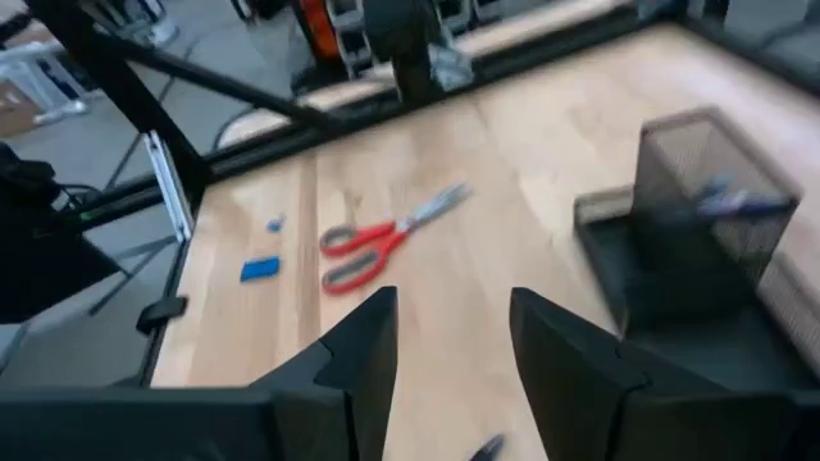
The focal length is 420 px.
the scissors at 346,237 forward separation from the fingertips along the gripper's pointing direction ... 34.1 cm
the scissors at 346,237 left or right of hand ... Left
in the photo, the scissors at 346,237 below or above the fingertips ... Above
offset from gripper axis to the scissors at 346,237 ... Left by 8.6 cm, then down by 11.4 cm
